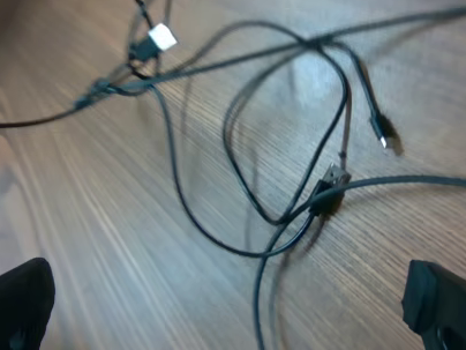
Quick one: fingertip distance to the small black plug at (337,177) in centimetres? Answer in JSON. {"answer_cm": 16.2}
